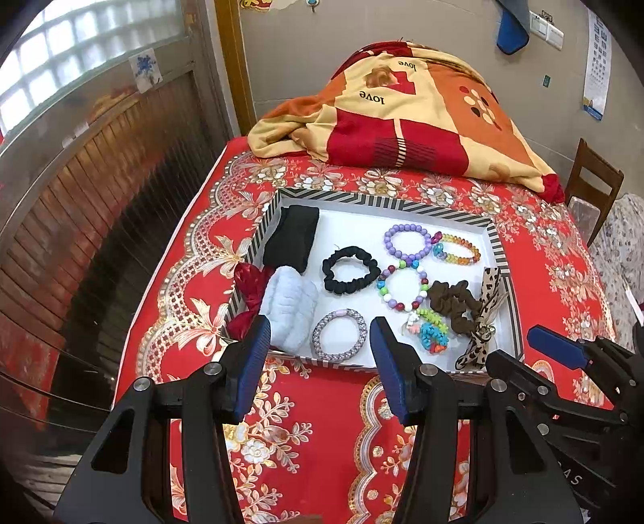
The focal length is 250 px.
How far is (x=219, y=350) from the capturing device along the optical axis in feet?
0.823

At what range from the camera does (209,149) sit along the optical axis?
1.938 ft

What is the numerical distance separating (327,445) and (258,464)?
0.072m

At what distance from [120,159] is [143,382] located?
0.432 m

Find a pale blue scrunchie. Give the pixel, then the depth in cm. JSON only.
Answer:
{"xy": [288, 306], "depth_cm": 23.0}

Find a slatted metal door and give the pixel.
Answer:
[81, 194]

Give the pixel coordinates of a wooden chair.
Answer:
(592, 181)

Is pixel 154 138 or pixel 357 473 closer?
pixel 357 473

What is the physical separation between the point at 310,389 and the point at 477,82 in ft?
2.768

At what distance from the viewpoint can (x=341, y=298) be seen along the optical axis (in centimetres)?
28.3

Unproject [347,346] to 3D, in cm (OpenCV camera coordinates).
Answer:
(3.0, 8.6, 25.0)

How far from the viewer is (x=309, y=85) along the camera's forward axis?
64.4 cm

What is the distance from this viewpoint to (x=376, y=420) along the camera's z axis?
206mm

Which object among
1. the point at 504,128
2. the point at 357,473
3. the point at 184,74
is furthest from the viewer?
the point at 504,128

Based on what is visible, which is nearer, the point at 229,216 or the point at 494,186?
the point at 229,216

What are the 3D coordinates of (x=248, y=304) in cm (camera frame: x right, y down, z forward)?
(-7.4, 4.2, 25.5)

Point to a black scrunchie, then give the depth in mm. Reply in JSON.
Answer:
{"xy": [350, 270], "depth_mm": 303}

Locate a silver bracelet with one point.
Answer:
[339,333]

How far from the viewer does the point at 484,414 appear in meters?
0.055

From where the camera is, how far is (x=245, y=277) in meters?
0.252

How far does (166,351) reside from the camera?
0.811 feet

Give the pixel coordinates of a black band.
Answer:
(292,237)

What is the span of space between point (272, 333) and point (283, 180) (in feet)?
0.936
